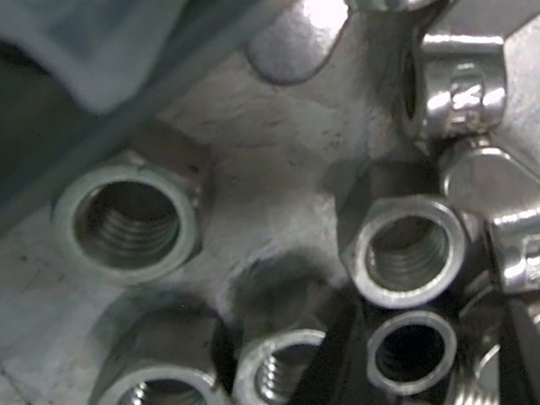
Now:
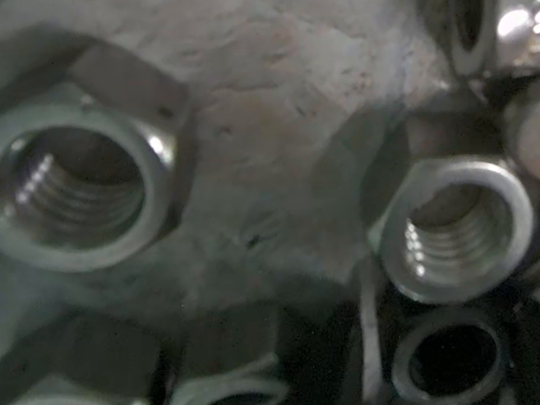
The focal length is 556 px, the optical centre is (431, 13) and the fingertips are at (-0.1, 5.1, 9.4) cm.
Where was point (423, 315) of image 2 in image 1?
[385, 316]
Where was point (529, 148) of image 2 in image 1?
[457, 189]
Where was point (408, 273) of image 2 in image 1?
[372, 285]
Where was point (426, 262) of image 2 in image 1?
[386, 276]
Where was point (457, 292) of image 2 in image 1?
[410, 298]
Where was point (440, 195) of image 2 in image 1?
[396, 225]
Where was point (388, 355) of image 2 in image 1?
[364, 344]
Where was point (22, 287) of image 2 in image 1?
[83, 300]
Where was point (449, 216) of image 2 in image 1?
[404, 241]
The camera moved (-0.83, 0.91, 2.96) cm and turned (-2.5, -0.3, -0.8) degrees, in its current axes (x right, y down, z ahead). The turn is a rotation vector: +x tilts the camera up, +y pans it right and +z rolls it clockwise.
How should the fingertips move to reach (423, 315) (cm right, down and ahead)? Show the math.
In image 1: (385, 316)
Lens distortion: small
With the camera's turn undone = (385, 316) rotated by (2.5, 0.3, 0.8) degrees = (385, 284)
Disparity in x = 385 − 423 = -38 px
Pixels from centre = 385 − 431 = -46 px
Depth = (focal length × move right − pixels from centre × move ahead) / disparity = (556 × (-0.83) − (-46) × 2.96) / (-38) = (-461.48 − (-136.16)) / (-38) = -325.32 / (-38) = 8.6 cm
Right of the camera ≈ -0.1 cm
Down from the camera ≈ 4.3 cm
From the fingertips = (right, down, depth) − fingertips = (-0.1, 4.3, 8.6) − (-0.1, 5.1, 9.4) = (0.0, -0.8, -0.8) cm
Would closing now pinch that exact spot? maybe
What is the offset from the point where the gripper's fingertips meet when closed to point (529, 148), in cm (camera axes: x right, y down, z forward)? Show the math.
In image 1: (457, 189)
Lens distortion: small
With the camera's turn undone = (457, 189) rotated by (2.5, 0.3, 0.8) degrees = (457, 163)
Disparity in x = 457 − 529 = -72 px
Pixels from centre = 457 − 431 = 26 px
Depth = (focal length × move right − pixels from centre × move ahead) / disparity = (556 × (-0.83) − 26 × 2.96) / (-72) = (-461.48 − 76.96) / (-72) = -538.44 / (-72) = 7.5 cm
Right of the camera = (x − centre x) × depth / focal length = (529 − 431) × 7.5 / 556 = 1.3 cm
Down from the camera = (y − centre y) × depth / focal length = (148 − 13) × 7.5 / 556 = 1.8 cm
From the fingertips = (right, down, depth) − fingertips = (1.3, 1.8, 7.5) − (-0.1, 5.1, 9.4) = (1.4, -3.3, -1.9) cm
Would closing now pinch that exact spot? no
